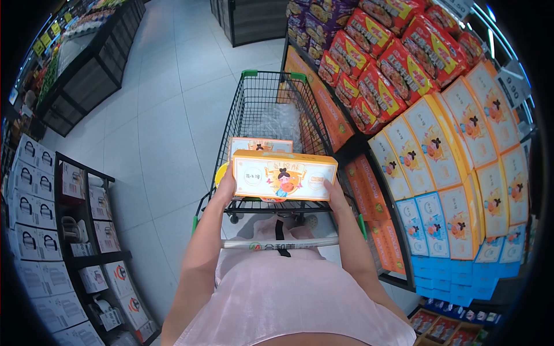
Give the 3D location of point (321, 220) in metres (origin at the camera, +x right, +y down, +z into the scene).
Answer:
(0.411, 0.398, 1.415)

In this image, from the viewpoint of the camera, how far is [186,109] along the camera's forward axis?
165.9cm

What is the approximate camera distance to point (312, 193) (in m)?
0.48

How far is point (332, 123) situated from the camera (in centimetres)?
90.0

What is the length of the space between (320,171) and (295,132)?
667 mm

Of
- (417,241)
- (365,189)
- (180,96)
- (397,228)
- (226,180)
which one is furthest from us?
(180,96)

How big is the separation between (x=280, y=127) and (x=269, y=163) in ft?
2.27

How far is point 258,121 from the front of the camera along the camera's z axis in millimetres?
1089

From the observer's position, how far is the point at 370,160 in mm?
685

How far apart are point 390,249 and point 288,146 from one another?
76.8cm

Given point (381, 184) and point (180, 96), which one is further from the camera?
point (180, 96)

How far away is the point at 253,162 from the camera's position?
0.45 metres

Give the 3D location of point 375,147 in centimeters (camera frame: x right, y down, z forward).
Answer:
(41.4, -10.5, 63.1)

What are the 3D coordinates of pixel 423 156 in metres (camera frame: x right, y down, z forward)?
(0.474, -0.052, 0.409)

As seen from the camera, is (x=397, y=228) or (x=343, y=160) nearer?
(x=397, y=228)

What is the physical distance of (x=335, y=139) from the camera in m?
0.91

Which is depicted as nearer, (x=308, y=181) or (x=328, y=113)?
(x=308, y=181)

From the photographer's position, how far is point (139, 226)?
4.025 ft

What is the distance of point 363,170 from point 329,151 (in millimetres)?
260

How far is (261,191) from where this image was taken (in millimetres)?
479

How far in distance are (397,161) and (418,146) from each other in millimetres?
121

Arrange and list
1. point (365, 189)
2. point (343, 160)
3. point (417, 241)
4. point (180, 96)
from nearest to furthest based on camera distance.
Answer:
point (417, 241) → point (365, 189) → point (343, 160) → point (180, 96)

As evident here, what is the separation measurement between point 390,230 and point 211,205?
79.5 centimetres
